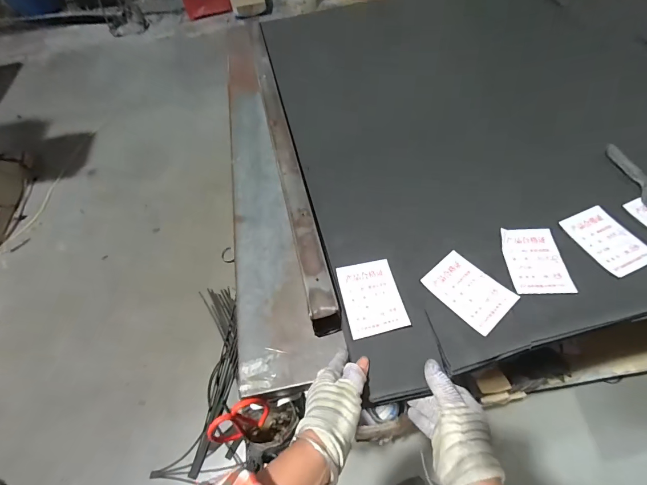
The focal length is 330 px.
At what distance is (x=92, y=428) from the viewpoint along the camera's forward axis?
1070mm

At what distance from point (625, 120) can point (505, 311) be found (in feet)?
1.42

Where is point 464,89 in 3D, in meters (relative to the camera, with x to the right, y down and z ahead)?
(0.329, -0.355, 0.771)

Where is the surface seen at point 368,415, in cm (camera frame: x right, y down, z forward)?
(11.6, 44.3, 85.0)

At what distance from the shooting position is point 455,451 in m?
0.33

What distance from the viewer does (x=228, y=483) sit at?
0.895 feet

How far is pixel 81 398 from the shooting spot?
126.7 centimetres

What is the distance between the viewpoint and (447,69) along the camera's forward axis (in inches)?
30.42

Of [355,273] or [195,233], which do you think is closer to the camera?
[355,273]

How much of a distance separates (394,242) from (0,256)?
5.069ft

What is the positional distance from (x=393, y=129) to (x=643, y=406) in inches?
49.96

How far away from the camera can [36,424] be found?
3.834 ft

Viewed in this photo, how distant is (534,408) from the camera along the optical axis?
1054mm

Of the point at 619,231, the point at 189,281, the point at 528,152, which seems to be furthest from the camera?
the point at 189,281

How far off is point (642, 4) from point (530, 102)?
0.48 m

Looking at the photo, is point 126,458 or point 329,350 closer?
point 329,350

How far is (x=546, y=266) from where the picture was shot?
1.501 ft

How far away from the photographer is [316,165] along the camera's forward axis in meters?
0.81

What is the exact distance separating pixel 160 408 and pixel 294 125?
3.731 ft

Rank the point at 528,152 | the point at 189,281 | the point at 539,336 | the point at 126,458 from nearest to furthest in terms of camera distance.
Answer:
1. the point at 539,336
2. the point at 528,152
3. the point at 126,458
4. the point at 189,281

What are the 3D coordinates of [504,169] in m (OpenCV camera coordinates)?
(0.402, -0.161, 0.735)

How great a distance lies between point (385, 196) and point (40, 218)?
5.105ft

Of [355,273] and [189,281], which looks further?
[189,281]
